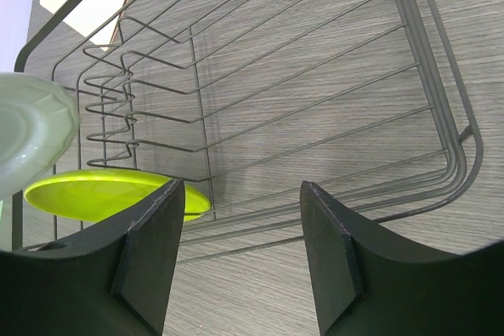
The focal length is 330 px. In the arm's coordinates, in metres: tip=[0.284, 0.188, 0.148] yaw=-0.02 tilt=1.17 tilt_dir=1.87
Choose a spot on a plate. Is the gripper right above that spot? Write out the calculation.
Plate: at (25, 116)
Spot straight below the gripper: (348, 200)
Error right in the picture: about -0.163 m
Error up in the picture: about 0.056 m
Picture right, in the arm's axes = (cos(yaw), sin(yaw)) = (cos(-0.02), sin(-0.02)) = (1.000, -0.020)
Picture up, in the arm's axes = (-sin(yaw), cos(yaw)) = (0.020, 1.000)
Move = error right * picture right + error up * picture up = -0.163 * (1.000, -0.020) + 0.056 * (0.020, 1.000) = (-0.162, 0.059) m
Target = tip + move = (0.284, 0.188) + (-0.162, 0.059) = (0.122, 0.247) m
Length of the move = sqrt((-0.162)^2 + 0.059^2) = 0.172 m
Lined up (within 0.02 m)? 0.172 >= 0.02, so no
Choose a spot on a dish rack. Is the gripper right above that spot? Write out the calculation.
Dish rack: at (259, 70)
Spot straight below the gripper: (348, 200)
Error right in the picture: about -0.078 m
Error up in the picture: about 0.124 m
Picture right, in the arm's axes = (cos(yaw), sin(yaw)) = (cos(-0.02), sin(-0.02)) = (1.000, -0.020)
Picture up, in the arm's axes = (-sin(yaw), cos(yaw)) = (0.020, 1.000)
Move = error right * picture right + error up * picture up = -0.078 * (1.000, -0.020) + 0.124 * (0.020, 1.000) = (-0.076, 0.126) m
Target = tip + move = (0.284, 0.188) + (-0.076, 0.126) = (0.208, 0.314) m
Length of the move = sqrt((-0.076)^2 + 0.126^2) = 0.147 m
Lined up (within 0.02 m)? 0.147 >= 0.02, so no
